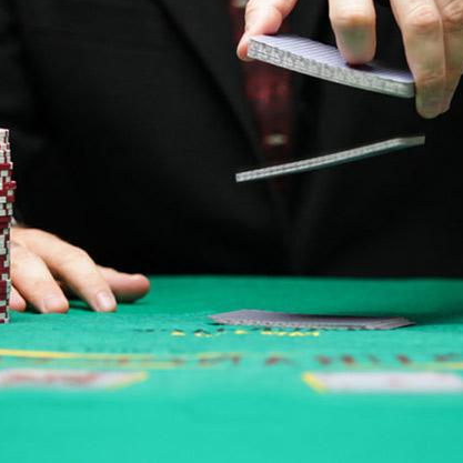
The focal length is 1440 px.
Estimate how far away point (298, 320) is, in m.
2.498
